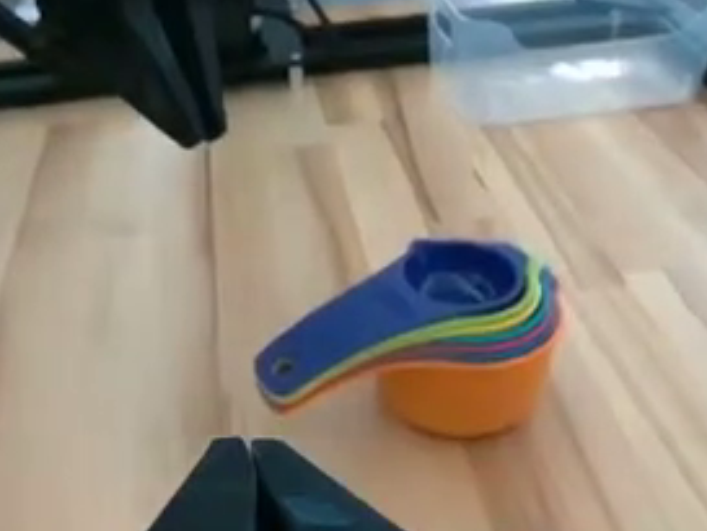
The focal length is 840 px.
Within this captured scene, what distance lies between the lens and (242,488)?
0.283 feet

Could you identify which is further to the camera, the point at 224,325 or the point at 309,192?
the point at 309,192

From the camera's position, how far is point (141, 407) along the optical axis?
0.42m

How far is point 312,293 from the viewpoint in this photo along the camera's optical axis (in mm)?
506

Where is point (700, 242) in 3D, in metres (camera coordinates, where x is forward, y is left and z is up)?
(0.557, -0.202, 0.012)

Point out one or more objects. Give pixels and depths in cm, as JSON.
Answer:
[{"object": "basket", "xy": [571, 24], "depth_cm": 81.9}]

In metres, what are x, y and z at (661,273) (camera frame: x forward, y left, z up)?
(0.530, -0.172, -0.006)

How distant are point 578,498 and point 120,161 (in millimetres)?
426

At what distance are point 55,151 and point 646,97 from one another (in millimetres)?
463

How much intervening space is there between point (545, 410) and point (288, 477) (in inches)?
14.01

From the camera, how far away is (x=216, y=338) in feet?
1.54

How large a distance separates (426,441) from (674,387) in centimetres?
12.8

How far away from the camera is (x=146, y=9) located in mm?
326

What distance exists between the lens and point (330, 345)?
36.6cm

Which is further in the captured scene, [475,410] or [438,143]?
[438,143]

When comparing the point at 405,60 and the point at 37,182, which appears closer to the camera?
the point at 37,182

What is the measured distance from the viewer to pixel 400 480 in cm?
39.0

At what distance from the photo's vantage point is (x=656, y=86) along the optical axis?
0.70 meters
